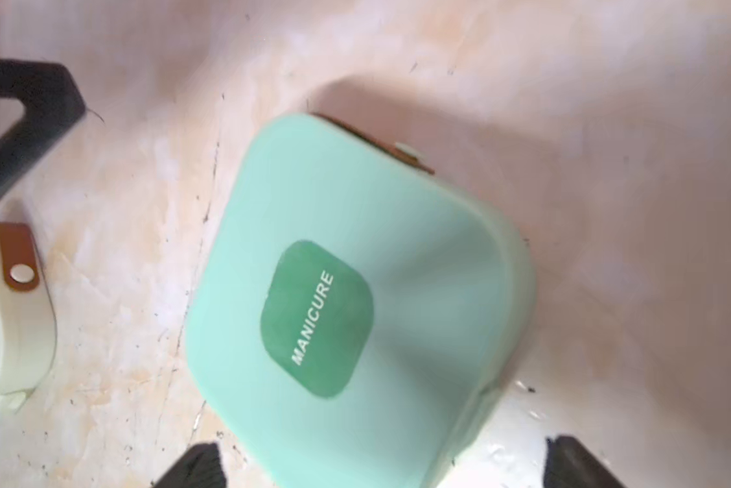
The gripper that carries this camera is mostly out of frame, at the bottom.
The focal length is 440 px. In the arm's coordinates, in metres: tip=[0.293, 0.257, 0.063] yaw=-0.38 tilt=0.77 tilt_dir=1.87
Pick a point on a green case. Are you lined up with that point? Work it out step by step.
Green case: at (363, 303)
Where the gripper would land if lowered vertically: (463, 417)
Gap right in the image ≈ -0.017 m
Gap up in the image ≈ 0.034 m
Image right, in the arm's axes = (cos(yaw), sin(yaw)) = (cos(-0.38), sin(-0.38)) = (0.929, -0.371)
Image up, in the arm's axes = (-sin(yaw), cos(yaw)) = (0.371, 0.929)
Move = gap right · image right + gap up · image up = -0.017 · (0.929, -0.371) + 0.034 · (0.371, 0.929) = (-0.003, 0.038) m
Goal = tip + move = (0.293, 0.257) + (-0.003, 0.038) = (0.290, 0.295) m
Distance to move = √((-0.003)² + 0.038²) = 0.038 m
Lined up (within 0.02 m)? 0.038 ≥ 0.02, so no
